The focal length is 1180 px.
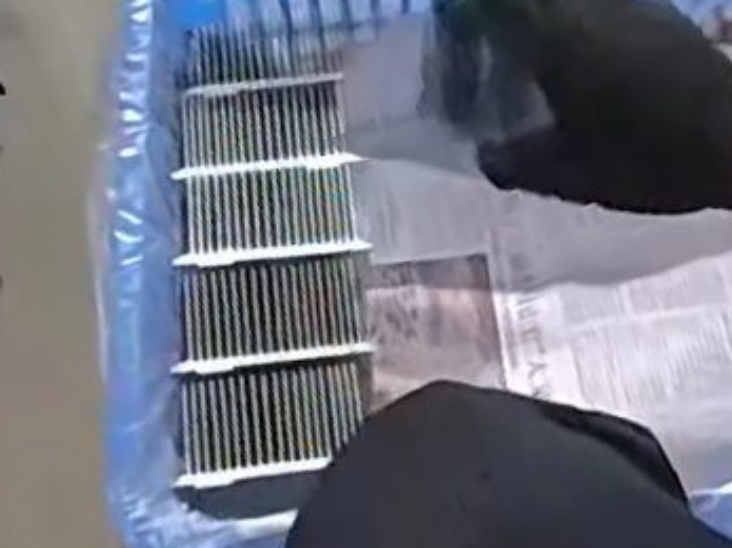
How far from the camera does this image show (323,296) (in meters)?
0.669

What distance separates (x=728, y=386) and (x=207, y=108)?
0.339m

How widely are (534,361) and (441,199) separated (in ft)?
0.380

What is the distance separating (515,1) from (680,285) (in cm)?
28.7

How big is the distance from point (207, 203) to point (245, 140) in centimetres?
5.0

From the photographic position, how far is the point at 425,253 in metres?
0.732

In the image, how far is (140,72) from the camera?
2.077 ft

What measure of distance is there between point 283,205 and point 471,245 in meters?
0.128

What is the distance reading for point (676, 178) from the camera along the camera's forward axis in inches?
17.72

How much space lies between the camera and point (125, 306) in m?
0.598

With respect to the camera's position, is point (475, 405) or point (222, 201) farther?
point (222, 201)

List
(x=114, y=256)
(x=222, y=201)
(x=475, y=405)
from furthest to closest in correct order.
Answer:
(x=222, y=201) → (x=114, y=256) → (x=475, y=405)

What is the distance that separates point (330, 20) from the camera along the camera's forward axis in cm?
72.1

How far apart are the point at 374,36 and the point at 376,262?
0.141m

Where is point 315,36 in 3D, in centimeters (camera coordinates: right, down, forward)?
(-3.1, -14.8, 72.1)

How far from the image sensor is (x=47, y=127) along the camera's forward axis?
36.35 inches

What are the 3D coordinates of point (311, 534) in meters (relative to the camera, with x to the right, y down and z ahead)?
(-0.018, 0.082, 0.389)

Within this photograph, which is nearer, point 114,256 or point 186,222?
point 114,256

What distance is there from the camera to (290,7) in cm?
71.3

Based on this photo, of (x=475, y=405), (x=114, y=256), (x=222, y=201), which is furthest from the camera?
(x=222, y=201)

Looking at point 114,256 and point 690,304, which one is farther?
point 690,304

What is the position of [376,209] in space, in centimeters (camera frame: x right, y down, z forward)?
(0.7, -4.1, 73.7)

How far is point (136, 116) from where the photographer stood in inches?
25.02
